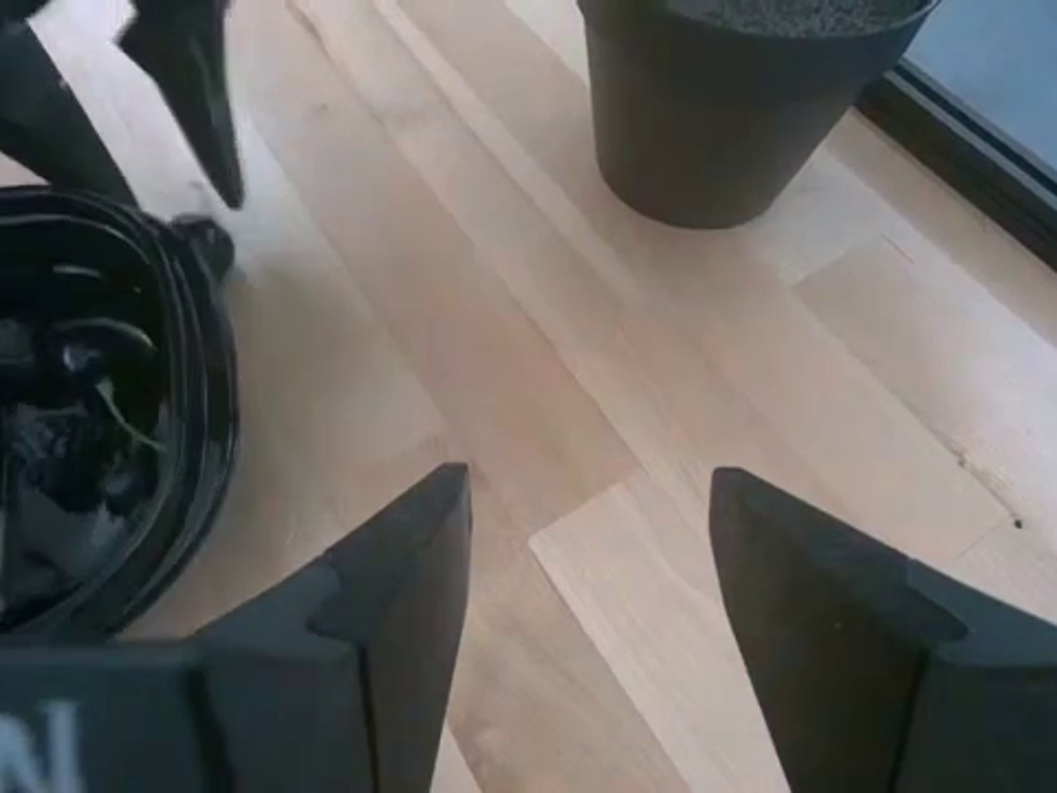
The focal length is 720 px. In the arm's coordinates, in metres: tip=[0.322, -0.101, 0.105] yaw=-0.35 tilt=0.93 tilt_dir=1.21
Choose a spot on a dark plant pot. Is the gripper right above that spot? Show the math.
Dark plant pot: pixel (721, 98)
Going straight down, the gripper lands at: (561, 678)
Offset right in the image ≈ 0.048 m
Offset up in the image ≈ 0.156 m
Image right, in the arm's axes = (cos(yaw), sin(yaw)) = (cos(-0.35), sin(-0.35)) = (0.939, -0.343)
Image up, in the arm's axes = (-sin(yaw), cos(yaw)) = (0.343, 0.939)
Move = offset right × image right + offset up × image up = 0.048 × (0.939, -0.343) + 0.156 × (0.343, 0.939) = (0.099, 0.130) m
New position = tip + move = (0.322, -0.101) + (0.099, 0.130) = (0.421, 0.029) m
Length of the move = √(0.099² + 0.130²) = 0.163 m
Lined up (within 0.02 m)? 0.163 ≥ 0.02, so no
